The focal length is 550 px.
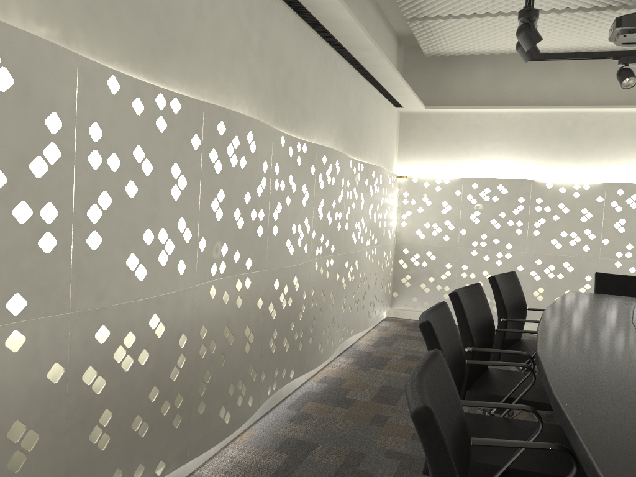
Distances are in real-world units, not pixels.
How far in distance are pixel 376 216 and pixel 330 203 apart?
1251mm

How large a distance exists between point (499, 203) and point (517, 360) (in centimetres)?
247

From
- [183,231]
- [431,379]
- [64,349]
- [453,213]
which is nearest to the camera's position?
[431,379]

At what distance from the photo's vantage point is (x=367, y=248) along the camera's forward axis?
4384mm

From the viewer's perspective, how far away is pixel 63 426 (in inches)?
55.7

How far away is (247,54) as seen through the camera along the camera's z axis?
2.33m

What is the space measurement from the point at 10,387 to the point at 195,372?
2.63 ft

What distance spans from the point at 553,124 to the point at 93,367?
4.63 metres

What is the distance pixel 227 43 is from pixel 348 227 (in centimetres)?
180

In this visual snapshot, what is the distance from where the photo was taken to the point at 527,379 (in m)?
2.32

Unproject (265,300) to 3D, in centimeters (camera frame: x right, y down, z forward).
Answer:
(-24, 29, 255)

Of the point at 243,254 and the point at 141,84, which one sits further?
the point at 243,254

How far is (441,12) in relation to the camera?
12.9 feet

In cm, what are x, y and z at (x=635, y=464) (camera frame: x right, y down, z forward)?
(55, 39, 95)

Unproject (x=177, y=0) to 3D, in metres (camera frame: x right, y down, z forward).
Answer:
(-0.47, -0.80, 1.84)

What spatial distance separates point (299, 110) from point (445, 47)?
7.92 feet

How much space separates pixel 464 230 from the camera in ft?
17.2

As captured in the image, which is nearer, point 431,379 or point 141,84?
point 431,379

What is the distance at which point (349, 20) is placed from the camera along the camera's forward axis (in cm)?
282

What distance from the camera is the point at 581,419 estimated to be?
114 centimetres

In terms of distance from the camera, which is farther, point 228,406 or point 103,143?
point 228,406

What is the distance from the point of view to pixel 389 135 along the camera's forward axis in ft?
16.5

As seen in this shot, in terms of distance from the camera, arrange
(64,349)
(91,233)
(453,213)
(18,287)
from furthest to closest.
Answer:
(453,213) > (91,233) > (64,349) > (18,287)
